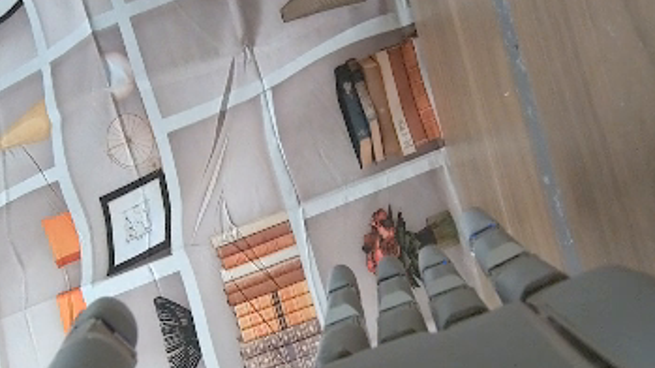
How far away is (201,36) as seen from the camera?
0.587 metres

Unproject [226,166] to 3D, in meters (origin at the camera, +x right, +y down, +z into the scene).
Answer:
(-0.133, -0.019, 0.555)

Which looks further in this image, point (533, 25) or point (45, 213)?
point (45, 213)

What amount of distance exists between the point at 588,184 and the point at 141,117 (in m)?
0.544

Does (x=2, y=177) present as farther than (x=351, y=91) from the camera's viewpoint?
Yes

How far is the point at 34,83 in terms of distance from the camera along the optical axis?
0.618m

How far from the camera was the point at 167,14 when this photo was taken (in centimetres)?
59.0

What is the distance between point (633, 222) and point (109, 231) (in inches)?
23.05

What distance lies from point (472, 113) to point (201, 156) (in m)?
0.357

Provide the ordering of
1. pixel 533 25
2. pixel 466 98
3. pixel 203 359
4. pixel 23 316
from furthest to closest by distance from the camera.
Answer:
pixel 23 316, pixel 203 359, pixel 466 98, pixel 533 25

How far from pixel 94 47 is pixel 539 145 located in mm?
580

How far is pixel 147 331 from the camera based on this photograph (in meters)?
0.535

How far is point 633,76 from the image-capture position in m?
0.151

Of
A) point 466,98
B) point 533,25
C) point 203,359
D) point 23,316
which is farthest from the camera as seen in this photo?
point 23,316

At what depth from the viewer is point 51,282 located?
1.867 ft

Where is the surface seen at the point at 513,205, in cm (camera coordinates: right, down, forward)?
(13.8, 1.6, 30.9)

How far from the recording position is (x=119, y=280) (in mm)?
549

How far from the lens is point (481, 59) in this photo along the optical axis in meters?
0.314

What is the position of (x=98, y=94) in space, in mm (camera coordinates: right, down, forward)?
(-311, -109, 586)

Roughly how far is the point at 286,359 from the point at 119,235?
0.904 feet

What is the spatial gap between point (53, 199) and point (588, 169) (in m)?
0.631

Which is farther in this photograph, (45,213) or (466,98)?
(45,213)

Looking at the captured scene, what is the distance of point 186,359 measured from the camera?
52.1 cm
